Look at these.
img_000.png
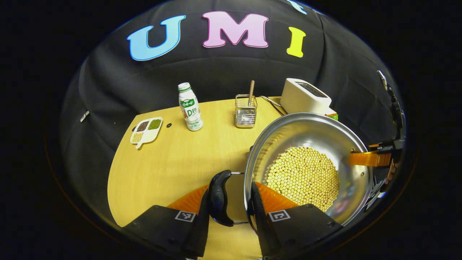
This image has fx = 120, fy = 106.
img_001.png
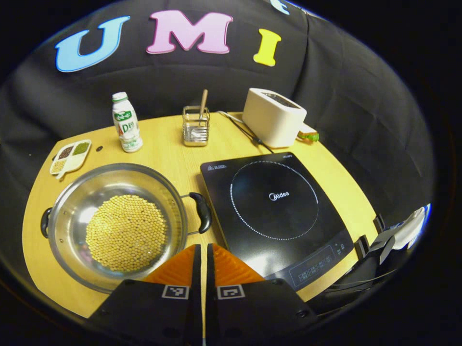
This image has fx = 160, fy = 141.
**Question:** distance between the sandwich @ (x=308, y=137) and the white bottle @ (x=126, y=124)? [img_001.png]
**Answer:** It's about 60.2 centimetres.

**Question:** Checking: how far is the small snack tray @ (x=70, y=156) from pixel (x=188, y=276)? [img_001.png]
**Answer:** The distance is about 55.5 centimetres.

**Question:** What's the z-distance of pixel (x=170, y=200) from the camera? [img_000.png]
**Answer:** It's about 23.8 centimetres away.

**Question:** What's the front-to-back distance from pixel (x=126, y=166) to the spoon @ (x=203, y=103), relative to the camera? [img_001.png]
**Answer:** Roughly 17.2 centimetres farther from the camera.

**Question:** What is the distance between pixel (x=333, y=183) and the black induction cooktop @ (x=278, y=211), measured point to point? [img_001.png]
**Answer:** Estimated: 28.7 centimetres.

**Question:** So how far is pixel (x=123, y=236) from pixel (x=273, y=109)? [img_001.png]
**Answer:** Approximately 51.5 centimetres.

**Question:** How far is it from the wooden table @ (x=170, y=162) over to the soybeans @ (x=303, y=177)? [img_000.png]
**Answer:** The distance is about 37.8 centimetres.

